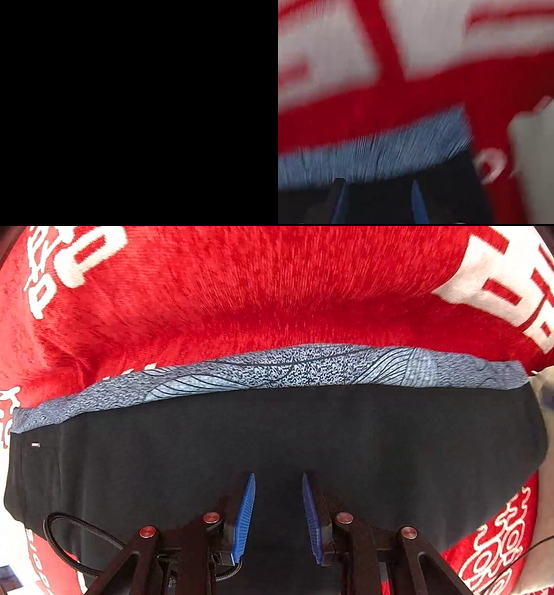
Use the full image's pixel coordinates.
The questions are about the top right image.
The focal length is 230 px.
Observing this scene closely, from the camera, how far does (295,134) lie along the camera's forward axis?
0.661 ft

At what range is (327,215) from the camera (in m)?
0.08

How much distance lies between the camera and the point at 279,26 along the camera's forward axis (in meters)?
0.12

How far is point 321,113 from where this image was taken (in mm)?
192

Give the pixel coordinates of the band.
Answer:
(366, 156)

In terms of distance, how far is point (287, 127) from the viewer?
194mm
